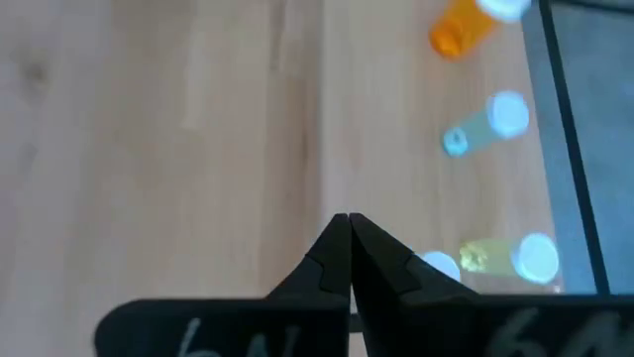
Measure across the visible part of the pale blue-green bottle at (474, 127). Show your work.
Physical size ≈ 6.4 cm
Edges: (443, 140), (527, 106)
Size in pixels = √((527 - 443)² + (140 - 106)²) = 91 px
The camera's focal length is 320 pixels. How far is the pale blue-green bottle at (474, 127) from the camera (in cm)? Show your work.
Distance from the camera = focal length · physical size / size in pixels = 320 · 6.4 / 91 = 22.5 cm
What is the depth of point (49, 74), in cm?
35.4
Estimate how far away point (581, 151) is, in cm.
153.8
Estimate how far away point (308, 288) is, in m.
0.060
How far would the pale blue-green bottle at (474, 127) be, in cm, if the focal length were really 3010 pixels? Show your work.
Distance from the camera = focal length · physical size / size in pixels = 3010 · 6.4 / 91 = 211.7 cm
